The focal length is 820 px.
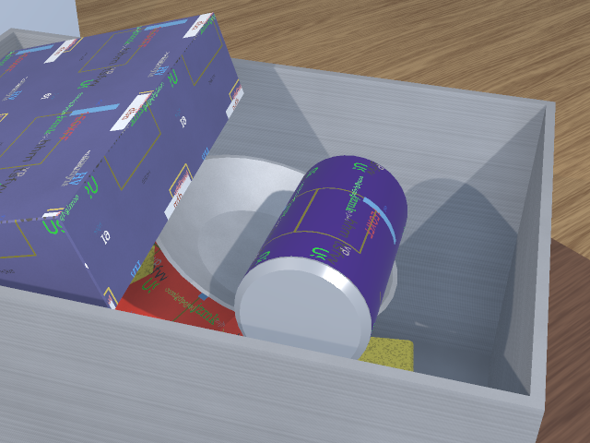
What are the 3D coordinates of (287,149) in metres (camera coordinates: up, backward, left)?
(0.051, -0.579, 0.006)

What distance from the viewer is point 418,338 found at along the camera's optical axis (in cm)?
64.5

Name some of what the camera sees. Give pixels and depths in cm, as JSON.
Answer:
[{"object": "box", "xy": [104, 150], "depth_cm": 39.2}]

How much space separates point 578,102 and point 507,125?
2.412 meters

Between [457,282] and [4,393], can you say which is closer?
[4,393]

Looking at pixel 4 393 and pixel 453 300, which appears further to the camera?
pixel 453 300

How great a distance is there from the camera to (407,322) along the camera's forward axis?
2.097ft

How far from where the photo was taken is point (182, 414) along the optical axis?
36.7cm

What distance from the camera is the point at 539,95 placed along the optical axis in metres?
2.806

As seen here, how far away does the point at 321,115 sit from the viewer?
55.6cm

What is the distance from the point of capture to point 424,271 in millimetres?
607

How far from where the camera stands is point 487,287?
1.967 feet

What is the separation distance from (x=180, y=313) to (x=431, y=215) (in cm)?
19.6

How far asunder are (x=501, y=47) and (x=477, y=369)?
2699 millimetres

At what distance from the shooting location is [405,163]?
1.836 ft

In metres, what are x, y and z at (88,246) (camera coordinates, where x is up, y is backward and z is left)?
(-0.011, -0.371, 0.094)

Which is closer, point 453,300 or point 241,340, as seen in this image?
point 241,340

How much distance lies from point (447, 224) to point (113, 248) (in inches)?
10.64
